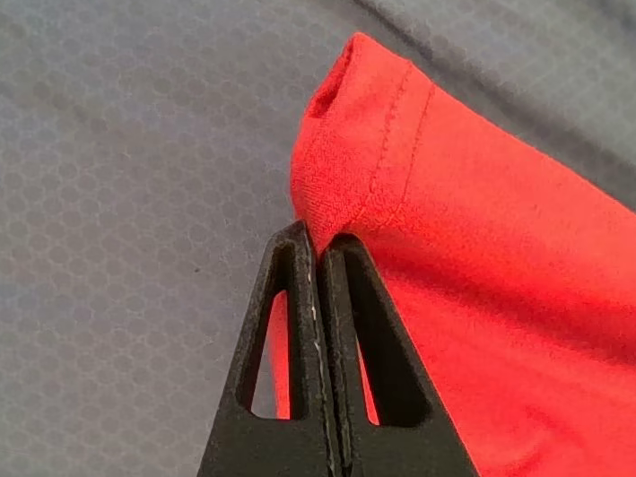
The distance from the camera to point <617, 332> is 222 millimetres.
The distance between the lens and point <14, 404> is 199 millimetres.
In camera coordinates, point <419, 50> has a depth of 263 millimetres.
Straight-line distance, point <113, 131> to point <14, 404>: 108 millimetres.
The distance from the camera to point <126, 129> is 223 millimetres.
Relative to the camera, point <113, 131> sits at a depth of 222 millimetres.
